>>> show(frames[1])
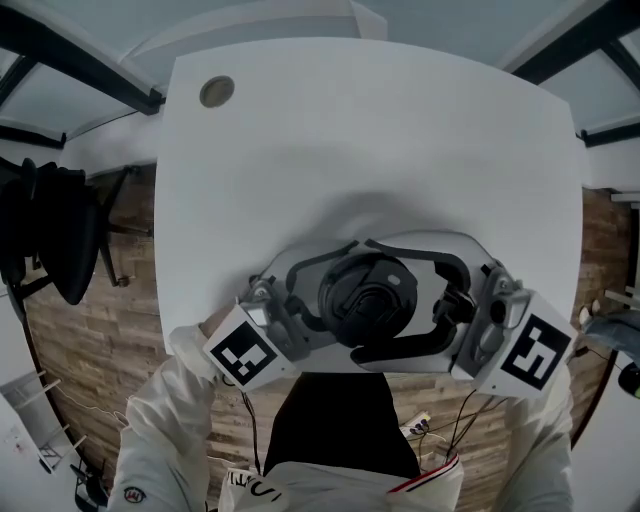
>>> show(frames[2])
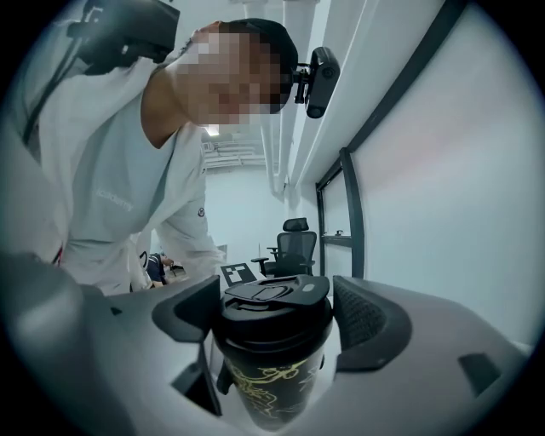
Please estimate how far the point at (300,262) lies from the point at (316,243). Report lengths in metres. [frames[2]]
0.64
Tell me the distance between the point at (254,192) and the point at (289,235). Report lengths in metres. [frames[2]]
1.88
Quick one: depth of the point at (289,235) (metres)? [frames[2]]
1.56
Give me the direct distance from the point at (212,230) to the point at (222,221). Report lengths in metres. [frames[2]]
0.34
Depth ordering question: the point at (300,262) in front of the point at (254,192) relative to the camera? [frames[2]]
Yes
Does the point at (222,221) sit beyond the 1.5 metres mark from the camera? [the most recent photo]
Yes
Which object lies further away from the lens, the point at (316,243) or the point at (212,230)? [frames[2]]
point at (212,230)
